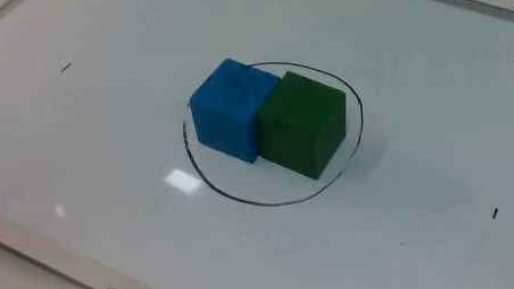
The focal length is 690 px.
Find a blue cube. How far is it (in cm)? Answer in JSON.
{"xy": [225, 104], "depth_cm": 49.1}
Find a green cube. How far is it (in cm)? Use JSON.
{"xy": [303, 115], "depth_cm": 48.3}
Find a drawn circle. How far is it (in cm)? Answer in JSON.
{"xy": [262, 183], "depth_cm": 50.3}
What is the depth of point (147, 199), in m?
0.496
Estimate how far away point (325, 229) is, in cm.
47.5
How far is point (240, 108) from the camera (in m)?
0.487
